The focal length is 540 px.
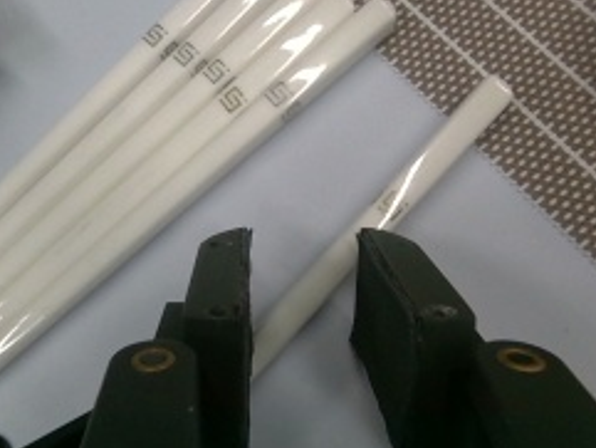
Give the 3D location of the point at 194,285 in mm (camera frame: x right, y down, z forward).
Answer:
(-15, 9, 78)

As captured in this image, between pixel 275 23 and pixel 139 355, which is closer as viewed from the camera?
pixel 139 355

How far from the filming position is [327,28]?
0.118 m

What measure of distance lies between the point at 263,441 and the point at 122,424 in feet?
0.188

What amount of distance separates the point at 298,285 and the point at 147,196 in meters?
0.037

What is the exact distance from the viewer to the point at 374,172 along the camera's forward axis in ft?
0.384

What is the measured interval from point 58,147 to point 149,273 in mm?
36

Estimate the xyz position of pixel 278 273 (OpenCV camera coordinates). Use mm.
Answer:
(-4, 11, 114)

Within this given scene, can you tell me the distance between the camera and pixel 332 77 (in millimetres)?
117

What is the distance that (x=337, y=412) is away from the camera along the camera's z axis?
0.351ft

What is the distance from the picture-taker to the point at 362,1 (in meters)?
0.126

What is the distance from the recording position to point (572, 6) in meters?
0.121

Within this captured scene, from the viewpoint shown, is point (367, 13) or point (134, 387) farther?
point (367, 13)

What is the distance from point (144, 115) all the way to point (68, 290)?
4.2 cm

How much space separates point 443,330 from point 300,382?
0.047 m

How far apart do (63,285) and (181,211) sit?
0.031 meters

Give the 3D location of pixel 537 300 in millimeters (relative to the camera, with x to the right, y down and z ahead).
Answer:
(47, 15, 109)

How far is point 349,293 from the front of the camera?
0.367 feet

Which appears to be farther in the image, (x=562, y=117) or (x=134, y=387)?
(x=562, y=117)

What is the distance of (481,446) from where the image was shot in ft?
0.216

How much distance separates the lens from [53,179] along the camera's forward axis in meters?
0.117
